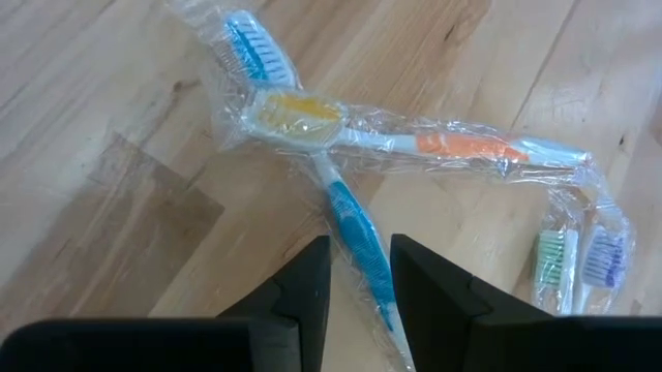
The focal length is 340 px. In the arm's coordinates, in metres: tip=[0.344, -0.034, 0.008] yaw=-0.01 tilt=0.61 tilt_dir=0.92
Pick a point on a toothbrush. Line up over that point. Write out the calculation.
Toothbrush: pixel (603, 268)
Where the gripper would land: (346, 245)
Gap right in the image ≈ 0.136 m
Gap up in the image ≈ -0.013 m
Image right, in the arm's axes = (cos(yaw), sin(yaw)) = (cos(-0.01), sin(-0.01)) = (1.000, -0.010)
Image up, in the arm's axes = (-sin(yaw), cos(yaw)) = (0.010, 1.000)
Move = gap right × image right + gap up × image up = 0.136 × (1.000, -0.010) + (-0.013) × (0.010, 1.000) = (0.136, -0.014) m
Goal = tip + move = (0.344, -0.034) + (0.136, -0.014) = (0.480, -0.048) m
Distance to move = √(0.136² + (-0.014)²) = 0.137 m
Lined up before the move (within 0.02 m)? 0.137 ≥ 0.02, so no
